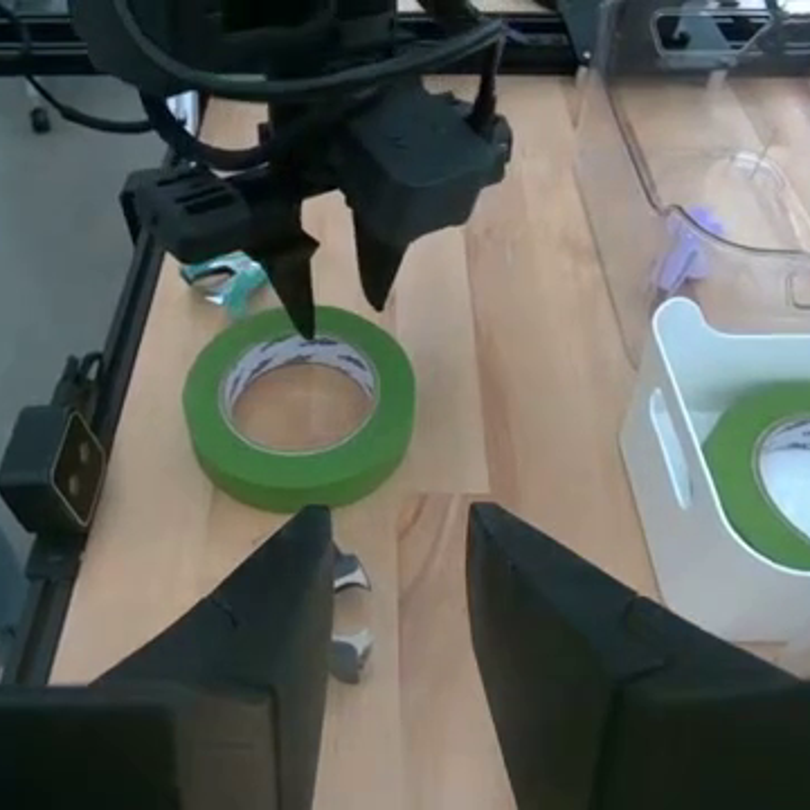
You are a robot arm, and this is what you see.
(1) If I flick the green tape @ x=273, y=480 sideways toward whichever left-or-right border of the image is closest, does it go right or left?
Solution: left
(2) If I poke the green tape on its right side, will it slide toward the centre of the photo?
Solution: no
